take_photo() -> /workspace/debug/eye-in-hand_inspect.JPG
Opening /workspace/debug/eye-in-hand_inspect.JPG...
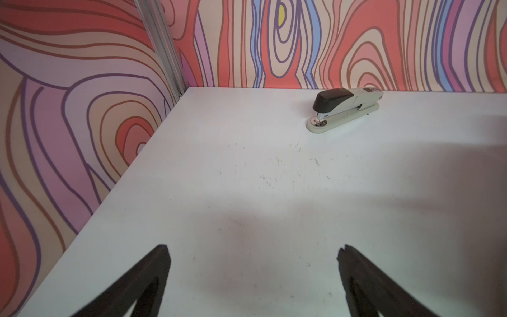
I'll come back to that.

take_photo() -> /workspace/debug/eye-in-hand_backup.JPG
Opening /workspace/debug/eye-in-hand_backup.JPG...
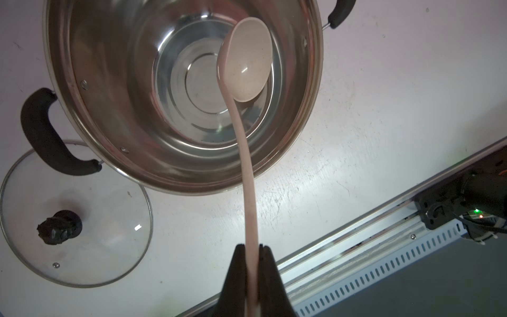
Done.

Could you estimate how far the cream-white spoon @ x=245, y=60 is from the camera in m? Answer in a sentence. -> Its depth is about 0.212 m.
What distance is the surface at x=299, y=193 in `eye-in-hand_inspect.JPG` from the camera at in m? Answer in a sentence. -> It's roughly 0.245 m from the lens.
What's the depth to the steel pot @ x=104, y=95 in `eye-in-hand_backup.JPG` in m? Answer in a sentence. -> It's roughly 0.206 m from the lens.
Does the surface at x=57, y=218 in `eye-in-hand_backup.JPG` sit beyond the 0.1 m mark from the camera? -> Yes
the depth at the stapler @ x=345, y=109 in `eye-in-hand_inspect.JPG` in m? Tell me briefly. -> Around 0.298 m.
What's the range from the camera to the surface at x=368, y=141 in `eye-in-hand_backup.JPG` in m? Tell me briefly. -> About 0.314 m from the camera.
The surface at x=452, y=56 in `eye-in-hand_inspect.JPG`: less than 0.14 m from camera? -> No
